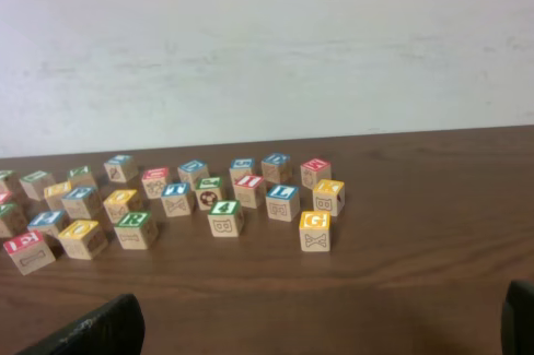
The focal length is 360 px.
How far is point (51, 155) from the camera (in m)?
0.628
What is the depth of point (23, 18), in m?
0.520
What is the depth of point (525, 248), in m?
0.347
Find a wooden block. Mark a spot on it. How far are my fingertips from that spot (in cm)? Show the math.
Where the fingertips would meet: pixel (314, 322), depth ≈ 9.5 cm
Wooden block: pixel (27, 248), depth ≈ 35.4 cm
Forward = object depth − fingertip depth = 35.4 − 9.5 = 25.9 cm
Right of the fingertips ≈ -28.9 cm
Down from the fingertips ≈ 2.3 cm
Total distance = √(forward² + right² + down²) = √(25.9² + (-28.9)² + 2.3²) = 38.9 cm
